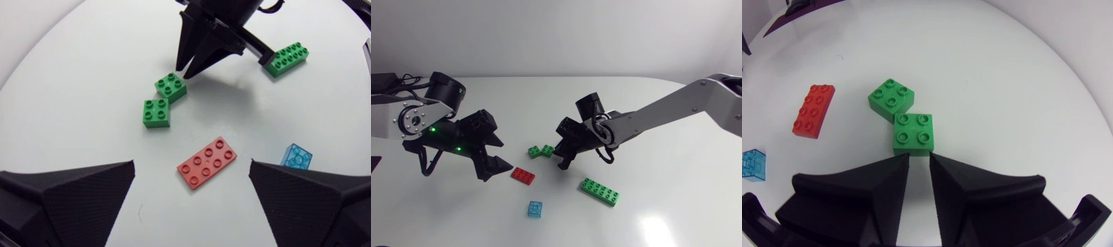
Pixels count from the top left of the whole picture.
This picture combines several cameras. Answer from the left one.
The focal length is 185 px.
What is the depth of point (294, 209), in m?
0.065
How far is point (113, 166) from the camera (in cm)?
8.4
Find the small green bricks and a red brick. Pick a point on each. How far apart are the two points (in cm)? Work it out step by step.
Small green bricks: pixel (163, 103), depth ≈ 22.4 cm
Red brick: pixel (206, 162), depth ≈ 20.0 cm
Difference in the image plane ≈ 8.4 cm
Depth difference = 22.4 − 20.0 = 2.4 cm
Straight-line distance = √(difference in the image plane² + depth difference²) = √(8.4² + 2.4²) = 8.7 cm
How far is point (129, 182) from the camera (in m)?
0.101
